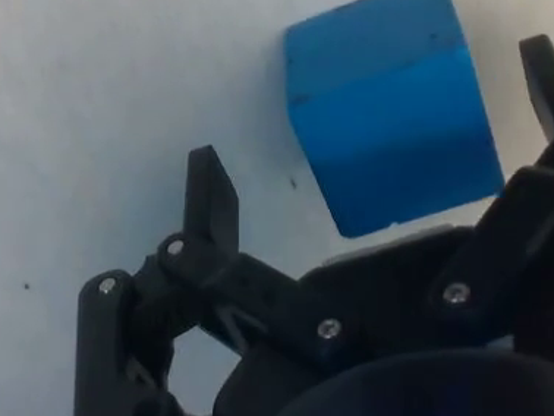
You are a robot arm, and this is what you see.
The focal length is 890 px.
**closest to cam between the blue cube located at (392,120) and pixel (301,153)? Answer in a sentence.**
For the blue cube located at (392,120) versus pixel (301,153), closer to the camera is the blue cube located at (392,120).

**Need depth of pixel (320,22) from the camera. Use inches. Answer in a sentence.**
Pixel (320,22) has a depth from the camera of 10.6 inches.

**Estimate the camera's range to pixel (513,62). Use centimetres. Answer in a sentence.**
The distance between the lens and pixel (513,62) is 28.5 centimetres.

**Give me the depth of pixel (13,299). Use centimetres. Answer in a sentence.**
In this image, the depth of pixel (13,299) is roughly 34.6 centimetres.

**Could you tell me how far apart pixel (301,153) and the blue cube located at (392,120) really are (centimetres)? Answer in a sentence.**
The vector from pixel (301,153) to the blue cube located at (392,120) has a length of 7.0 centimetres.

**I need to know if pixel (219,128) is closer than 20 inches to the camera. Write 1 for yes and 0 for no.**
1

